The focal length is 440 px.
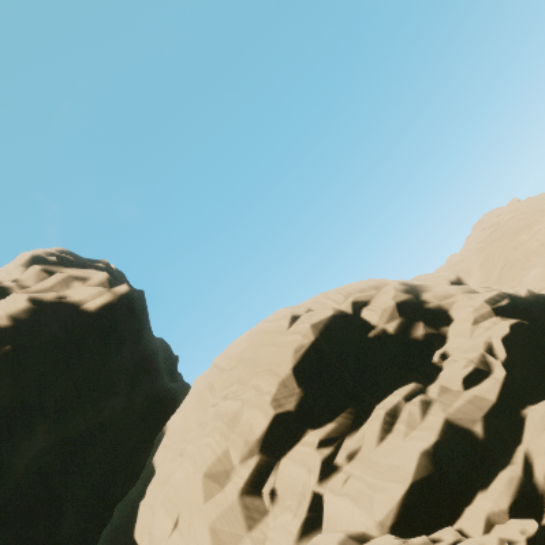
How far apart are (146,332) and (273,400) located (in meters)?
23.2

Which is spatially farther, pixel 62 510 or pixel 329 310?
pixel 62 510

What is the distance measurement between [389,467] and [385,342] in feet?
22.9

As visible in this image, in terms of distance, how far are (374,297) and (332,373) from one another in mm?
6160

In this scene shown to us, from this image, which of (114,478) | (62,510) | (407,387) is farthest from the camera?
(114,478)

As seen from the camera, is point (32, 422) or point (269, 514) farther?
point (32, 422)

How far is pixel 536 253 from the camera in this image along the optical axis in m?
32.2

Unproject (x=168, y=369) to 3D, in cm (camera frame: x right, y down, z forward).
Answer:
(-1273, 1217, 5290)

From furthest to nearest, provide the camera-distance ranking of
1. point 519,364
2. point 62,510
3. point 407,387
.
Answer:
1. point 62,510
2. point 519,364
3. point 407,387

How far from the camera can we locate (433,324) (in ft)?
64.1

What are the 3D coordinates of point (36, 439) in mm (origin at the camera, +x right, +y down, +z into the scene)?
(-12989, 9275, 23441)

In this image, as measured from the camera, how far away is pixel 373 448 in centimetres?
1288

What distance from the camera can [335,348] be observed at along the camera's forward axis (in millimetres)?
16879

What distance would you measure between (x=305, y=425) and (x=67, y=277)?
1084 inches

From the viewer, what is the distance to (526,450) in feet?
42.6

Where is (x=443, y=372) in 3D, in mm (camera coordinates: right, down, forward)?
(6539, 3902, 16483)

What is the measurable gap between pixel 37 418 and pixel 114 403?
550 centimetres

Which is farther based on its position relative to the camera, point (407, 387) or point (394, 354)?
point (394, 354)

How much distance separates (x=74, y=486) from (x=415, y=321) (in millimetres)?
20252

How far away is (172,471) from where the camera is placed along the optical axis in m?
17.6

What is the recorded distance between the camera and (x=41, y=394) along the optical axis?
2437cm

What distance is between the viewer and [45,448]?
23.6 meters

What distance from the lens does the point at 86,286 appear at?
112ft
